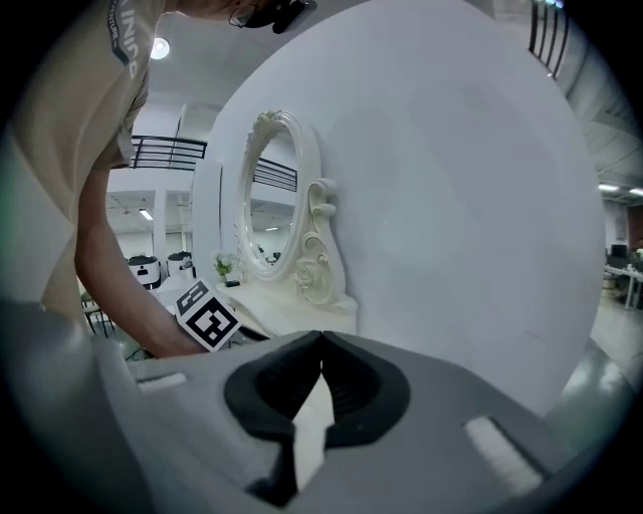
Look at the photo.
Operator: what's the real distance pixel (426,195) to pixel (262,219)
Robot: Close to 63.0 cm.
Operator: Quick one: depth of the large white panel near (452,201)?
Robot: 21.0 cm.
Operator: How far off is pixel (358,170) from whoever took this picture?
Robot: 32.6 cm.
